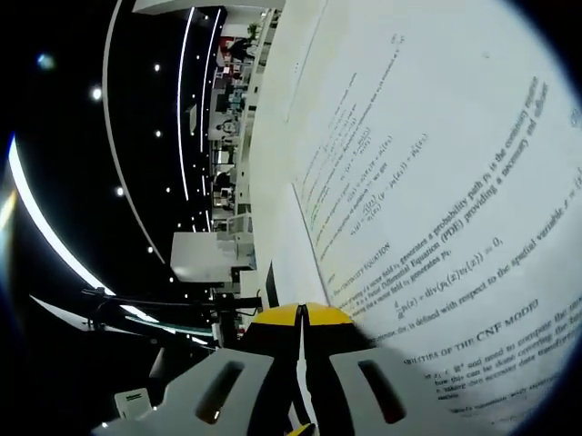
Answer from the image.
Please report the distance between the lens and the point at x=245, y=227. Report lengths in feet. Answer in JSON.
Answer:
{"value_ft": 10.4}
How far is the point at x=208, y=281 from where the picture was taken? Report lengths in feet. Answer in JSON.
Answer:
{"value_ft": 14.0}
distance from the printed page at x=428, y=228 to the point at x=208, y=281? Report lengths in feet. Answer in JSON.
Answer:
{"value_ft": 16.5}
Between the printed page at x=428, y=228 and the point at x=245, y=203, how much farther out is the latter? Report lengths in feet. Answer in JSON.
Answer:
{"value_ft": 8.7}
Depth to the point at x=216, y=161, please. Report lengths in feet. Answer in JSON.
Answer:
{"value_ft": 17.5}
